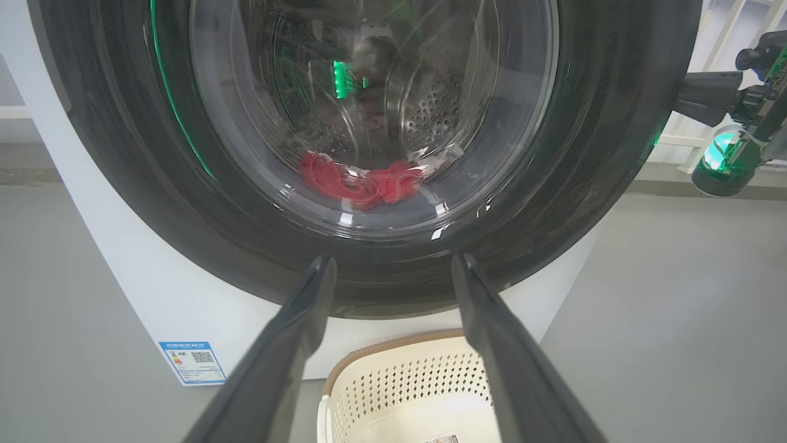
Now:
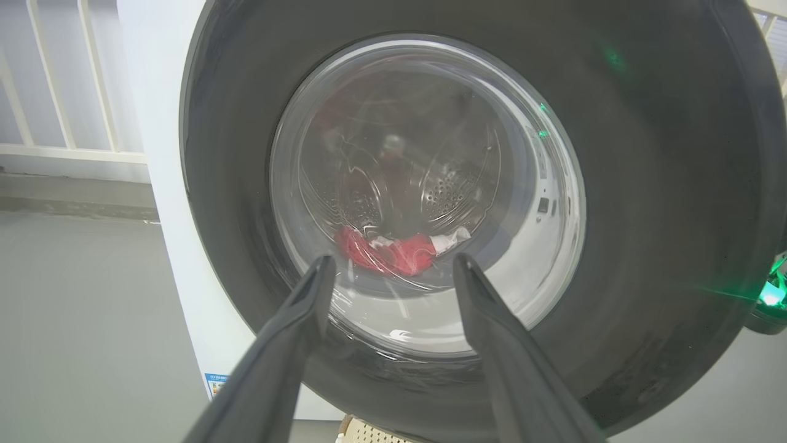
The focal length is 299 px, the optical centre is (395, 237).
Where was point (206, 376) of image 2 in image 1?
[162, 346]
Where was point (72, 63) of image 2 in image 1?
out of view
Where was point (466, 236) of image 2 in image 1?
[458, 153]
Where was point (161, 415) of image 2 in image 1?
[123, 391]
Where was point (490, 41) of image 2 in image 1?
out of view
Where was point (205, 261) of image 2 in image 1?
[120, 202]
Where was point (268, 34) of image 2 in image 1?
out of view
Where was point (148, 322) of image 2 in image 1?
[101, 292]
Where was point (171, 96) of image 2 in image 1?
out of view
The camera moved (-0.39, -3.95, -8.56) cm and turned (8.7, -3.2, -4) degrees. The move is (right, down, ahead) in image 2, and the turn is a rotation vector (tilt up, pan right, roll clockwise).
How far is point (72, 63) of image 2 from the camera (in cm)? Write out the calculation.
Match in image 1: out of view, so can't triangulate
Depth by eye: about 101.4 cm
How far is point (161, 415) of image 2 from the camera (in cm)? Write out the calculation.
Match in image 1: (123, 391)
Lens distortion: too large to triangulate
Depth by eye: about 54.9 cm
